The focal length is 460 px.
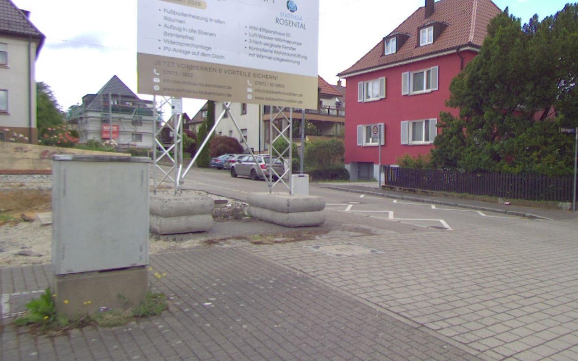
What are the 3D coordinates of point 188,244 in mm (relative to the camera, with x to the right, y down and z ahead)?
(-1585, 981, 7482)

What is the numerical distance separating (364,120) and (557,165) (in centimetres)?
1629

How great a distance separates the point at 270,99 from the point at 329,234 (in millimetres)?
3204

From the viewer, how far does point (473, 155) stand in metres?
17.0

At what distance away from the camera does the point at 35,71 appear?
30.9 m

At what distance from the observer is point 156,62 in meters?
8.78

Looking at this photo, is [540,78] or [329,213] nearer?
[329,213]

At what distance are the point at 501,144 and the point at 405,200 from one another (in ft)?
13.1

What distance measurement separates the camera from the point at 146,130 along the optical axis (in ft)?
260

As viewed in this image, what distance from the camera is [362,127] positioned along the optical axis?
3045 centimetres

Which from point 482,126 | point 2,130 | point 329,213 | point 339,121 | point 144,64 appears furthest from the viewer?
point 339,121

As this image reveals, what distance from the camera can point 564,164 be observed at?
1483 cm

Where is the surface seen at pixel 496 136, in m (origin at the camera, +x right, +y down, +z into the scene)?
(8.60, -1.74, 18.16)

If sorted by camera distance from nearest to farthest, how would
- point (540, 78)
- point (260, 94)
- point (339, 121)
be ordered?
1. point (260, 94)
2. point (540, 78)
3. point (339, 121)

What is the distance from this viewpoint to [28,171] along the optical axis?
91.2 ft

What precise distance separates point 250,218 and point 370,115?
20.8 m

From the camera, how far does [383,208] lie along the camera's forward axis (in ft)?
46.3

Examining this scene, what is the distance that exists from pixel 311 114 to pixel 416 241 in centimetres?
3350

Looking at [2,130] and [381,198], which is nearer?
[381,198]

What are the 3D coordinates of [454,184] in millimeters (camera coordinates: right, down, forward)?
(6790, 161, 18100)

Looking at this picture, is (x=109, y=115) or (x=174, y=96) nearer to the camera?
(x=174, y=96)

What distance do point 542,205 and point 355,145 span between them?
1699cm

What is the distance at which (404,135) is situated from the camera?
88.4 ft
